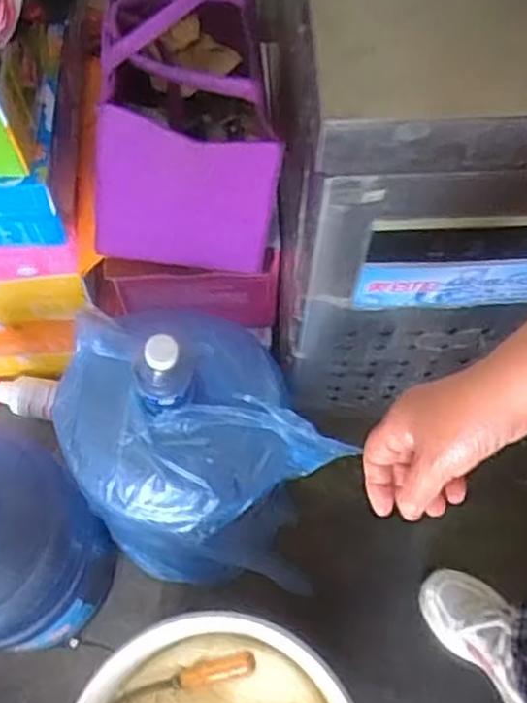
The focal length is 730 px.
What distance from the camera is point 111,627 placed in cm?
108.2

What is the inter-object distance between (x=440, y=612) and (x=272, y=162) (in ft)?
2.39

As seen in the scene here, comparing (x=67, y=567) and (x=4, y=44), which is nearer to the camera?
(x=4, y=44)

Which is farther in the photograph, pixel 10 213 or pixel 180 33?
pixel 180 33

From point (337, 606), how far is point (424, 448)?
0.73m

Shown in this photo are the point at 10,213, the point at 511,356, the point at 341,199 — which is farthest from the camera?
the point at 10,213

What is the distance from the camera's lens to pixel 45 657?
1056mm

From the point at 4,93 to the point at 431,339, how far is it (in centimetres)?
49.5

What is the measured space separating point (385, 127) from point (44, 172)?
39.2 cm

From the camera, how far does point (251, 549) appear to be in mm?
910

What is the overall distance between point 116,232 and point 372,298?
0.26 metres

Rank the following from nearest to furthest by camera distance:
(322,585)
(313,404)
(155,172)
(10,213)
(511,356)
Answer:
1. (511,356)
2. (155,172)
3. (10,213)
4. (313,404)
5. (322,585)

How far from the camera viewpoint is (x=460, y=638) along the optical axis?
1.04 meters

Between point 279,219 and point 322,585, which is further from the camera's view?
point 322,585

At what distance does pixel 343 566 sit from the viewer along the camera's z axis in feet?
3.69

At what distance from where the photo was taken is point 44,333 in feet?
3.52

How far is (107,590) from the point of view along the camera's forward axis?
1.09 meters

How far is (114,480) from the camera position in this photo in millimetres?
792

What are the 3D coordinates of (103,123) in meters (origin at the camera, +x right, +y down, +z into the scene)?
(-0.142, -0.202, 0.633)

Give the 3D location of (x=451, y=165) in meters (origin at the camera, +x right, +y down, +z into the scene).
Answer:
(0.133, -0.132, 0.515)

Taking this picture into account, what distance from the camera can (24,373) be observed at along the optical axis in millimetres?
1175

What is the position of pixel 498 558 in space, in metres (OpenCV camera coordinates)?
(0.347, 0.306, 1.109)

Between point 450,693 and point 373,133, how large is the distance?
88.1cm
